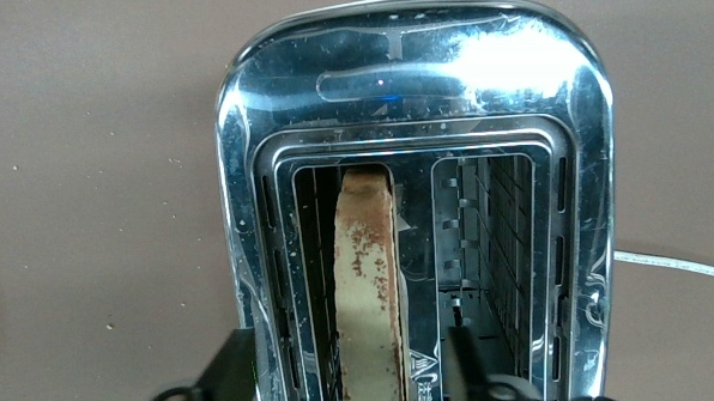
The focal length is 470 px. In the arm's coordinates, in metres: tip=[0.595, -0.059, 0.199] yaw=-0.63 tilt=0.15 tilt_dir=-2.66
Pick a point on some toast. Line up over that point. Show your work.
Toast: at (367, 283)
Spot straight below the gripper: (350, 346)
Offset right in the image: about 0.008 m
Offset up in the image: about 0.033 m
Image right, in the arm's axes = (cos(yaw), sin(yaw)) = (cos(-0.63), sin(-0.63)) = (0.808, -0.589)
Image up, in the arm's axes = (-sin(yaw), cos(yaw)) = (0.589, 0.808)
Move = offset right * image right + offset up * image up = 0.008 * (0.808, -0.589) + 0.033 * (0.589, 0.808) = (0.026, 0.022) m
Goal = tip + move = (0.595, -0.059) + (0.026, 0.022) = (0.621, -0.037) m
Distance to move = sqrt(0.026^2 + 0.022^2) = 0.034 m
Already lined up (within 0.02 m)? 0.034 >= 0.02, so no
